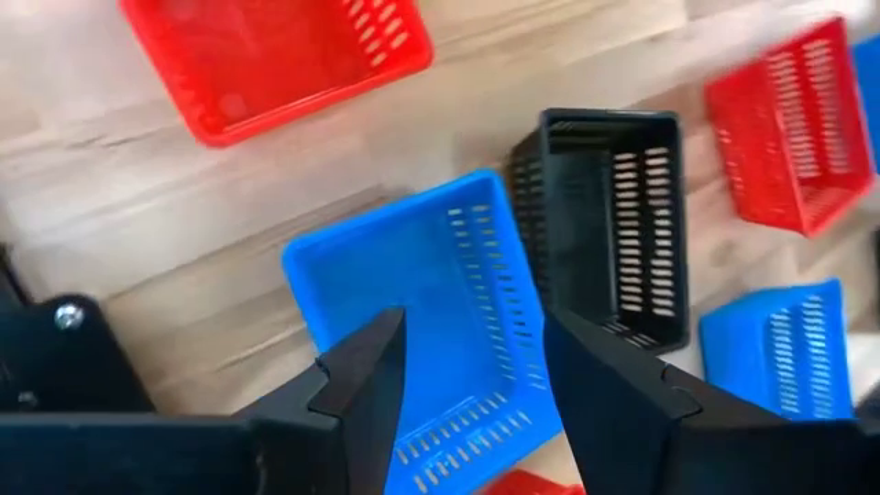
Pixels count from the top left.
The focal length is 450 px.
1. Relative to the gripper's current aim, how far over and up or down is the blue basket at x=774, y=345?
Right: 29.9 cm, down: 16.8 cm.
2. how far to the black basket at x=597, y=162 from the fingertips
25.8 cm.
3. 20 cm forward along the gripper axis — would that still leave it short of the red basket at x=261, y=61?
No.
4. Do we move right or left to line up with the red basket at x=261, y=61?
Left.
5. Which way, up or down in its own camera frame, should the end effector shift to point directly at the red basket at x=261, y=61?
Up.
